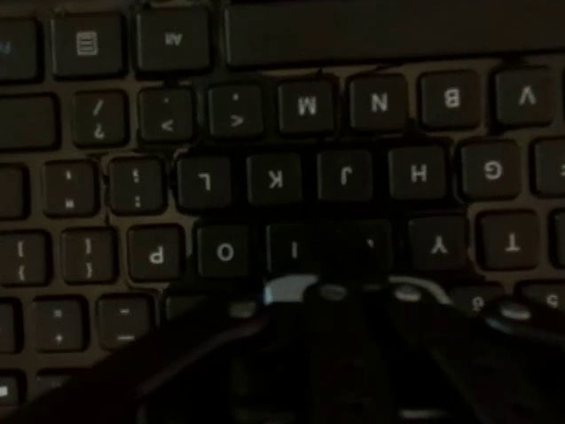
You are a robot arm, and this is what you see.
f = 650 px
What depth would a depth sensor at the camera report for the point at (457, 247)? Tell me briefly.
17.8 cm from the camera.

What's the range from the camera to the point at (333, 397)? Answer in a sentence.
I'd estimate 9.2 cm.

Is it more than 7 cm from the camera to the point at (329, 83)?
yep

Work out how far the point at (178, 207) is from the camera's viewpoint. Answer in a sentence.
I'd say 17.6 cm.

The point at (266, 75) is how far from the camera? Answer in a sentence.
Its depth is about 17.7 cm.

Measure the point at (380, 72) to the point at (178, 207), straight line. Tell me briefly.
Close to 6.5 cm.

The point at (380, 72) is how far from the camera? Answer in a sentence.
That's 17.7 cm.

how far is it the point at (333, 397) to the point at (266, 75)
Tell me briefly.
About 10.6 cm, straight-line.

